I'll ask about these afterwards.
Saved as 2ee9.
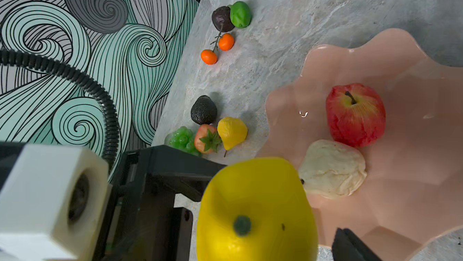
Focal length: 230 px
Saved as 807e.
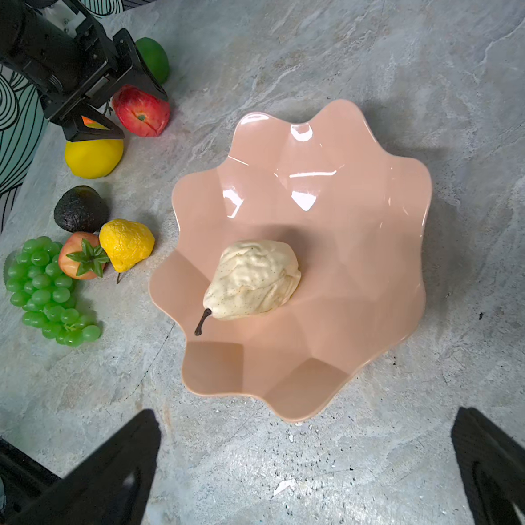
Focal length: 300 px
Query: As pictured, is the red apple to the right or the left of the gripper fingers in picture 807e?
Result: left
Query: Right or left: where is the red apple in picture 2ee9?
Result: right
